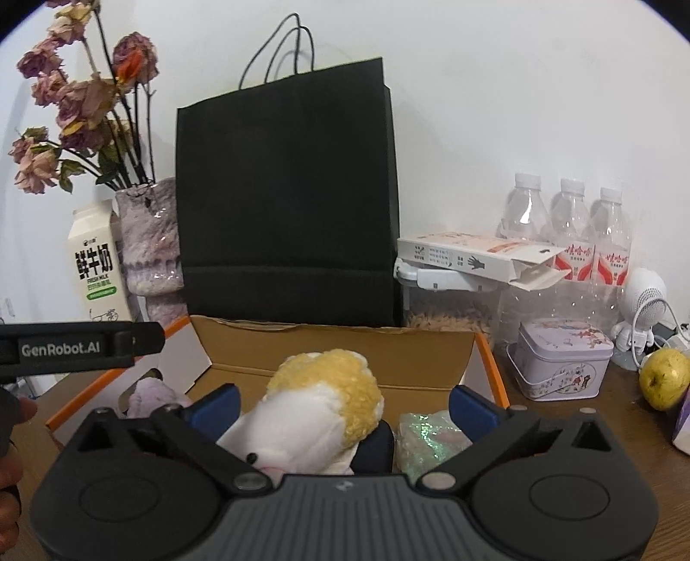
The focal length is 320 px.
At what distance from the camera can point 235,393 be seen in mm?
120

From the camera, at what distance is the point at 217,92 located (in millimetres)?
359

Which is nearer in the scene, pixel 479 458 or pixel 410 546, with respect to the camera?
pixel 410 546

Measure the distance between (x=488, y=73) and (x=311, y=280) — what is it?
1.090 feet

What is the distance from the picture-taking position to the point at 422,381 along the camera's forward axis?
314 millimetres

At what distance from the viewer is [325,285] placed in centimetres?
30.9

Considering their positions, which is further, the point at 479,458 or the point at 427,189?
the point at 427,189

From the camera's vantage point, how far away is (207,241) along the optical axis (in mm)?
328

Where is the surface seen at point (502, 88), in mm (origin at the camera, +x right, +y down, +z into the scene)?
(189, -269, 283)

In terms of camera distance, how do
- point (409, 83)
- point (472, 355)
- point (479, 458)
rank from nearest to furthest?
point (479, 458) < point (472, 355) < point (409, 83)

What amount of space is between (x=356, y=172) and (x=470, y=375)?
21.0 centimetres

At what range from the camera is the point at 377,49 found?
298 mm

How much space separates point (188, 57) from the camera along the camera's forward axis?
33.9cm

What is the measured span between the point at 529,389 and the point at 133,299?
51.4 centimetres

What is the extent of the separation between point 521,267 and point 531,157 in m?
0.187

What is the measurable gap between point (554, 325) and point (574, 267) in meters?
0.073

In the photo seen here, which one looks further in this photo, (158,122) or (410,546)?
(158,122)

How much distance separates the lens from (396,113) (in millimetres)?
329

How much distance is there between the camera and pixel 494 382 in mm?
209

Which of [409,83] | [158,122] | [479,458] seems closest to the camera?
[479,458]

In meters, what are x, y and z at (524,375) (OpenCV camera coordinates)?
(0.183, 0.065, 0.289)

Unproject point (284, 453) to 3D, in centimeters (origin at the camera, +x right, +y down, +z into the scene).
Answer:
(-3.0, 7.0, 14.6)

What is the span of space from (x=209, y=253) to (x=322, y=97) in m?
0.204
